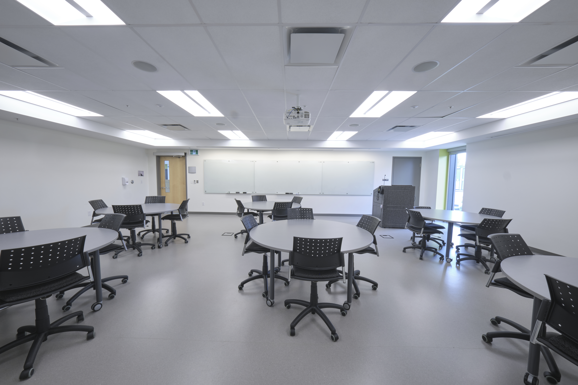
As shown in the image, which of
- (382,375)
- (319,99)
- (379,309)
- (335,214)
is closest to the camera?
(382,375)

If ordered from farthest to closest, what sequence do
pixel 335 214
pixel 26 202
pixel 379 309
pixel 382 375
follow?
pixel 335 214, pixel 26 202, pixel 379 309, pixel 382 375

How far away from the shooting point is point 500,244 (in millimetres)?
2107

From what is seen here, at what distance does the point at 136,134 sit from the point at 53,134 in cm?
185

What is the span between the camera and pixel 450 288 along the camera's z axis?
2.97m

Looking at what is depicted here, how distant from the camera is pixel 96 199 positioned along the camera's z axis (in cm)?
596

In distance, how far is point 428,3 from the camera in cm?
158

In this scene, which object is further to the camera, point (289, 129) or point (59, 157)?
point (59, 157)

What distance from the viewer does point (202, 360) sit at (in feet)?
5.65

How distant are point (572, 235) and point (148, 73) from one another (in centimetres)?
770

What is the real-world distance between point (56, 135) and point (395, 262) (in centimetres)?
828

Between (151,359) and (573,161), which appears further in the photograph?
(573,161)

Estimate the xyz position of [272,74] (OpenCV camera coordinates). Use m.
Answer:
(-0.22, -1.56, 2.65)

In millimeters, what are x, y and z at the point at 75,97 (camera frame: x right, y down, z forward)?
(-3755, -1665, 3527)

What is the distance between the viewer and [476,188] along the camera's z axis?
226 inches

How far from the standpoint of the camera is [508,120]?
4.37m

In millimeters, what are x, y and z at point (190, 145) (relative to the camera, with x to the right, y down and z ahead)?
(-3581, -1720, 7289)

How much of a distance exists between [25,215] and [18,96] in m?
2.52

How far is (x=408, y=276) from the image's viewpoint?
129 inches

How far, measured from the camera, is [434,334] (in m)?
2.05

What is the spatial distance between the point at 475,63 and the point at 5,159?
26.7ft

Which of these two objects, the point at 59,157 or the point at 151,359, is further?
the point at 59,157

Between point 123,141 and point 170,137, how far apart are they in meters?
1.34
